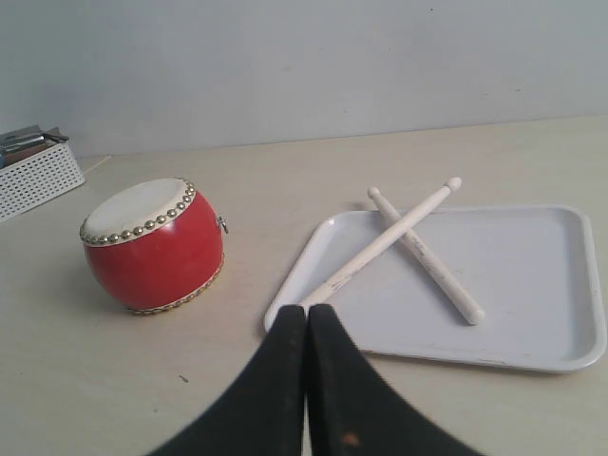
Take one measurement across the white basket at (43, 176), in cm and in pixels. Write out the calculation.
True span ≈ 8.6 cm
Edges: (24, 160), (43, 201)
Span in the image = √((43 - 24)² + (201 - 160)²) = 45 px
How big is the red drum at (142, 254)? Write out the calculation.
True span ≈ 12.9 cm
Edges: (104, 287), (206, 201)
Span in the image = √((206 - 104)² + (287 - 201)²) = 133 px
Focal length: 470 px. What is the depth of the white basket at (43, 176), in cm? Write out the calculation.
Depth = focal length × true span / span in the image = 470 × 8.6 / 45 = 89.8 cm
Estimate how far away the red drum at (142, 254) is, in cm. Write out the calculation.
Depth = focal length × true span / span in the image = 470 × 12.9 / 133 = 45.6 cm
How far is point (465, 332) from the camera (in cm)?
36.1
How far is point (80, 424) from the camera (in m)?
0.39
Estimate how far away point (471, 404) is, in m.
0.31
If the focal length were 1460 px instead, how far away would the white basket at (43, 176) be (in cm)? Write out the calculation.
Depth = focal length × true span / span in the image = 1460 × 8.6 / 45 = 279.0 cm
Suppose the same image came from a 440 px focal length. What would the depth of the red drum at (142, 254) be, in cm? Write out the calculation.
Depth = focal length × true span / span in the image = 440 × 12.9 / 133 = 42.7 cm
